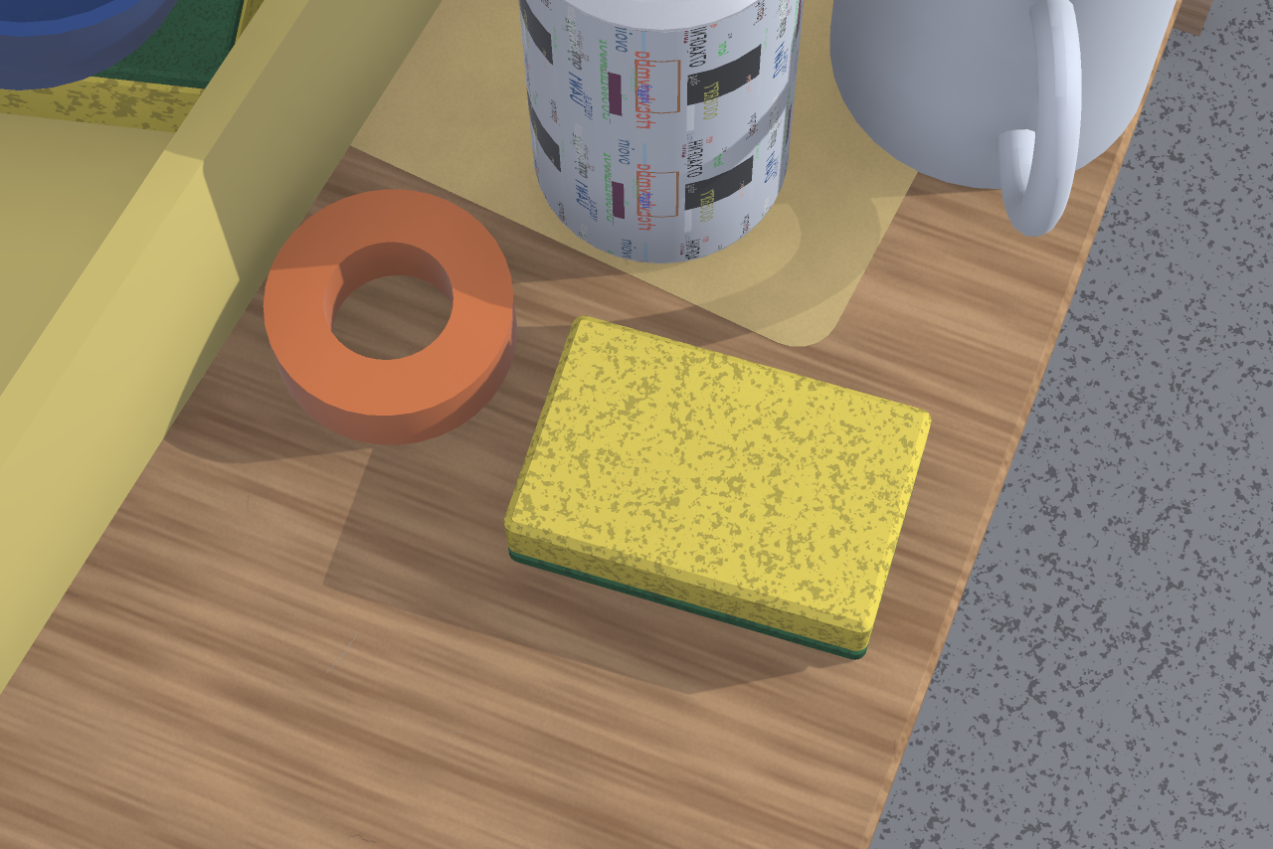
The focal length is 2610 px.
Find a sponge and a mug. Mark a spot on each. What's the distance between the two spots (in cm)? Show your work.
Sponge: pixel (717, 486), depth ≈ 61.6 cm
Mug: pixel (983, 87), depth ≈ 62.7 cm
Offset across the image ≈ 11.5 cm
Depth offset = 62.7 − 61.6 = 1.1 cm
Distance = √(offset across the image² + depth offset²) = √(11.5² + 1.1²) = 11.6 cm
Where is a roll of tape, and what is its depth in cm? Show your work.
Location: (368, 254)
Edges: (374, 191), (406, 444)
Size in pixels = √((406 − 374)² + (444 − 191)²) = 255 px
Physical size ≈ 6.4 cm
Distance from the camera = focal length × physical size / size in pixels = 2610 × 6.4 / 255 = 65.5 cm
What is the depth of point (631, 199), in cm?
63.0
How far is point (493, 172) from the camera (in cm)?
67.6
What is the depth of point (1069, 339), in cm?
155.7
